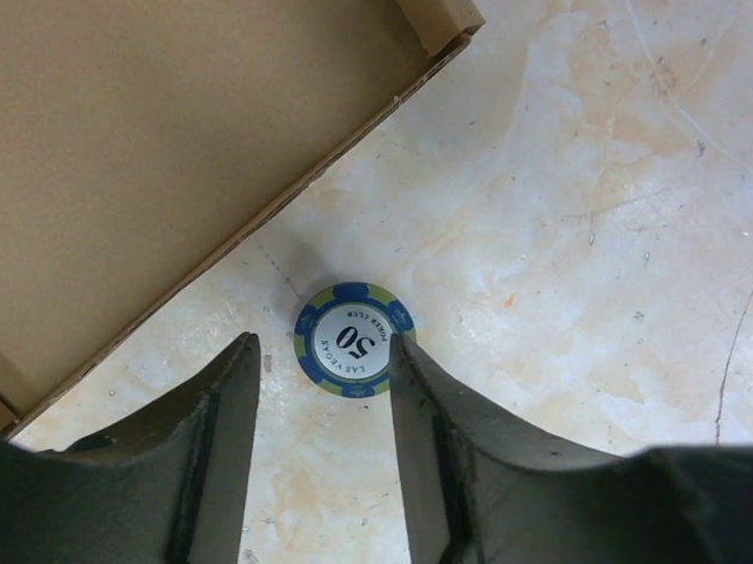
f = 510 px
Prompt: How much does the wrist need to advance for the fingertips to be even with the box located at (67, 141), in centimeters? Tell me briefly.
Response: Approx. 5 centimetres.

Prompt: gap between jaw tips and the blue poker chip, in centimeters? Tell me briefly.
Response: Close to 2 centimetres.

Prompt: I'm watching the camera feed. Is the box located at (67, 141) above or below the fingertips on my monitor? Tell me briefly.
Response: The box located at (67, 141) appears above the fingertips in the shot.

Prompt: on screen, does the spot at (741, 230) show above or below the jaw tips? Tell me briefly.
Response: The spot at (741, 230) appears above the jaw tips in the 2D image.

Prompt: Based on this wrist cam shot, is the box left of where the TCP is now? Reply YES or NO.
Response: YES.

